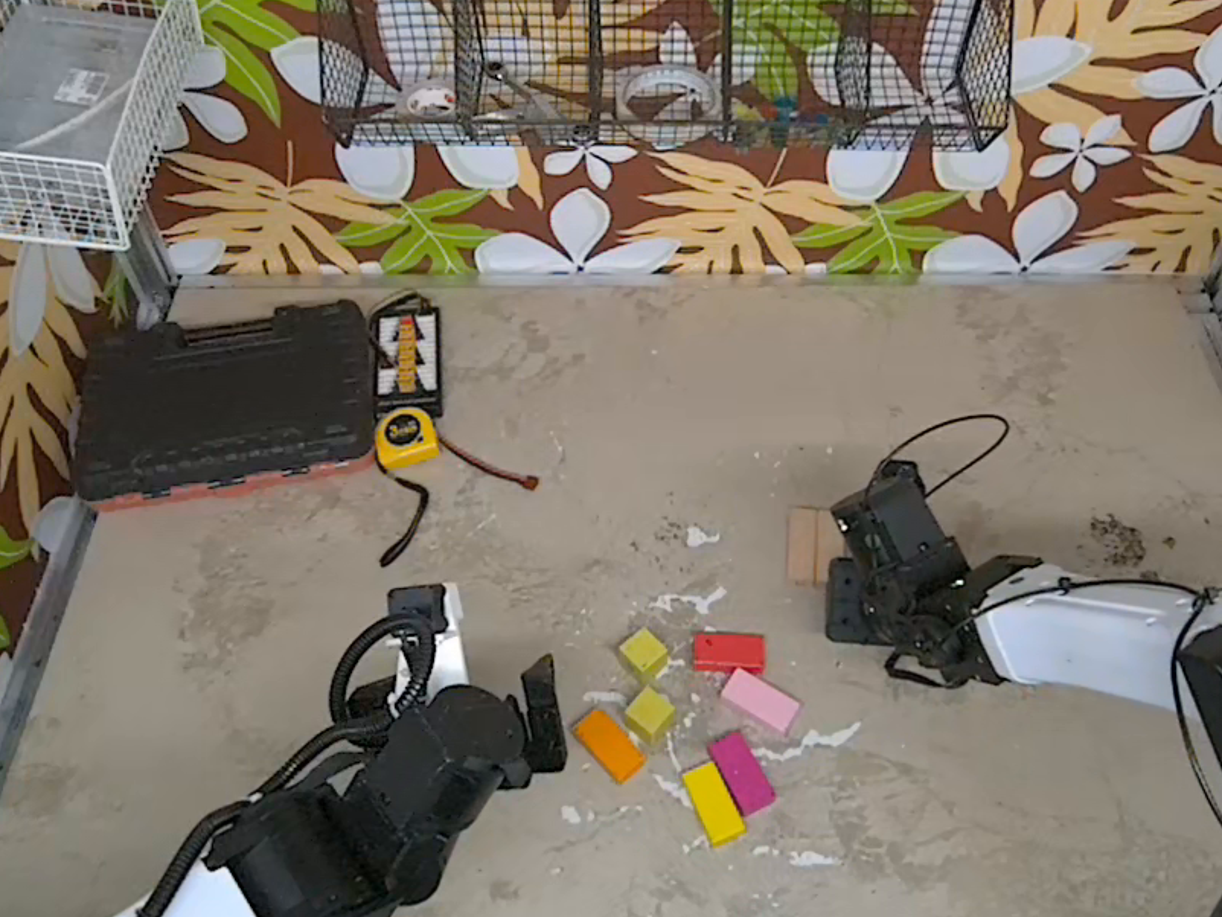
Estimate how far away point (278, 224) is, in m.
1.22
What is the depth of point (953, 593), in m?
0.71
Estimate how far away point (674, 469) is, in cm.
107.1
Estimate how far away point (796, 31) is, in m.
0.99
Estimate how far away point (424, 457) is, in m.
1.07
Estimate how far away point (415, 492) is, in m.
1.05
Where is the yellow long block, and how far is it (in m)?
(715, 805), 0.866 m
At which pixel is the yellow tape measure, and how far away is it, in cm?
(407, 436), 106.7 cm
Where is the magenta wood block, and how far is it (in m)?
(751, 786), 0.879 m
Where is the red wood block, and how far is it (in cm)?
(707, 652), 94.1 cm
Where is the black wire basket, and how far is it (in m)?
(514, 25), 1.002 m
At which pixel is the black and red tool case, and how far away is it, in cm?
(166, 405), 107.1 cm
